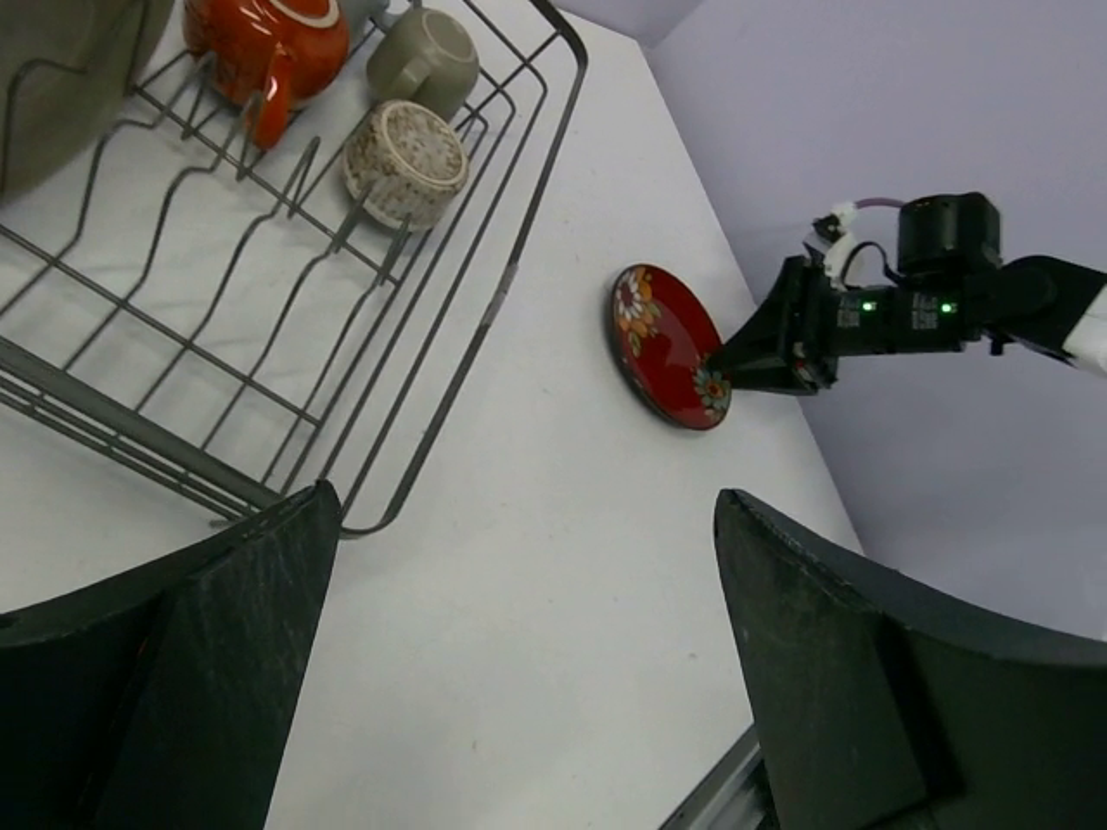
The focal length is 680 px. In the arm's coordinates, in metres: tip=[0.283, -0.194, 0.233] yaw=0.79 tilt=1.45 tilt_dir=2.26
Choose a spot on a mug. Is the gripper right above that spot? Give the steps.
Mug: at (424, 61)
Where the gripper would land: (212, 647)
Offset right in the image ≈ 0.013 m
Offset up in the image ≈ 0.345 m
Image right, in the arm's axes = (cos(yaw), sin(yaw)) = (cos(0.79), sin(0.79)) = (0.704, 0.710)
Image up, in the arm's axes = (-sin(yaw), cos(yaw)) = (-0.710, 0.704)
Move = offset right × image right + offset up × image up = 0.013 × (0.704, 0.710) + 0.345 × (-0.710, 0.704) = (-0.236, 0.252) m
Target = tip + move = (0.283, -0.194) + (-0.236, 0.252) = (0.047, 0.058) m
Length of the move = √((-0.236)² + 0.252²) = 0.345 m
Lined up (within 0.02 m)? 0.345 ≥ 0.02, so no
